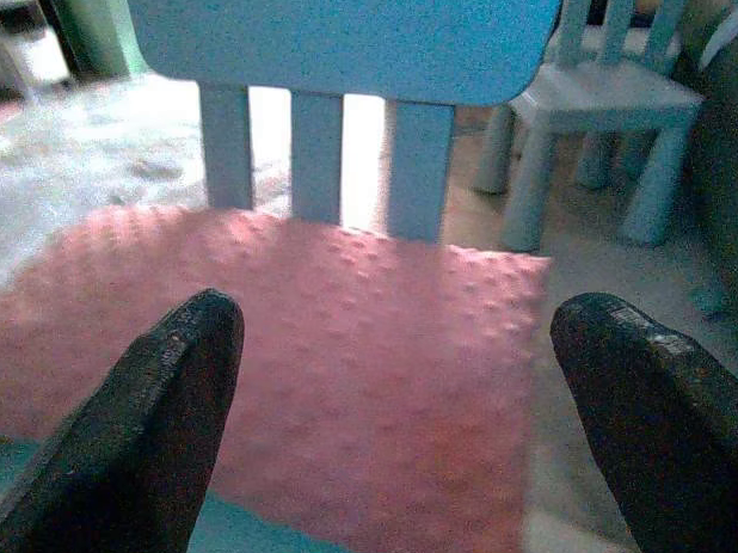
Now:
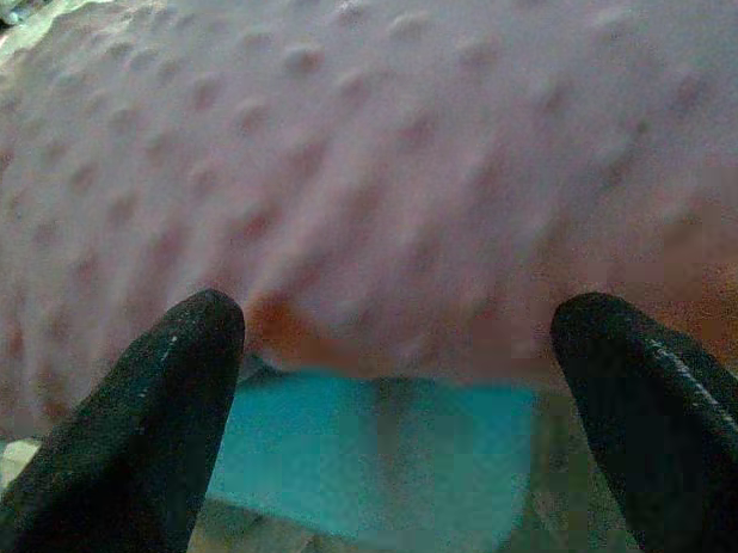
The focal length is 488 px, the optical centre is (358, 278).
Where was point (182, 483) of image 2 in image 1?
on the gripper
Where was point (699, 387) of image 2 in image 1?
on the gripper
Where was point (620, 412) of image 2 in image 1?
on the gripper
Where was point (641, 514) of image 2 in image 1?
on the gripper
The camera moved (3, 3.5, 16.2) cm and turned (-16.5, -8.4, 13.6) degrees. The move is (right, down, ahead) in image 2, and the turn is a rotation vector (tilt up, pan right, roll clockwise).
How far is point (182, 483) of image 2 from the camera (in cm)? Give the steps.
Same point in image 1: it moves with the camera, so can't triangulate
Depth ≈ 7.0 cm
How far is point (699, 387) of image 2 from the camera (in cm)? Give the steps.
Same point in image 1: it moves with the camera, so can't triangulate
Depth ≈ 6.5 cm
